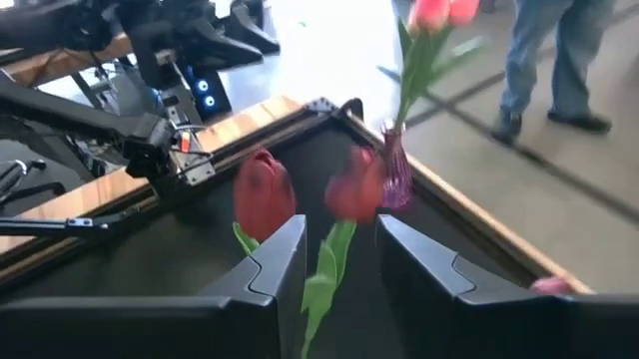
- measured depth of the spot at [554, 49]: 7.3 ft
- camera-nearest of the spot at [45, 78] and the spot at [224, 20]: the spot at [224, 20]
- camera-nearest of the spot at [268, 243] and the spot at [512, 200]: the spot at [268, 243]
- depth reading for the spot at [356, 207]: 0.6 ft
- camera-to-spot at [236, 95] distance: 8.0 ft
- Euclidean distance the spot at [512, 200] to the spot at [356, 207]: 5.1 ft
